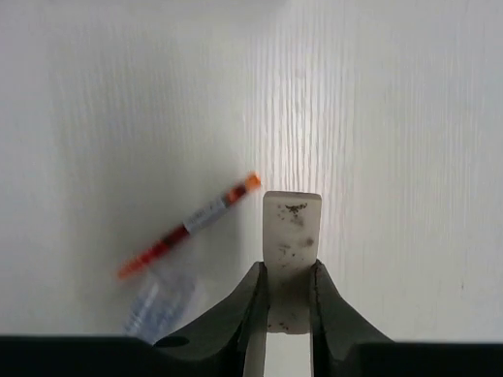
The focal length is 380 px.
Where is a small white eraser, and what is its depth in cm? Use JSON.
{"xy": [291, 213], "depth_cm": 13.3}
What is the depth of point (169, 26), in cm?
23.7
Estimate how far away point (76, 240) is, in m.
0.248
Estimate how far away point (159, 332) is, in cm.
25.7
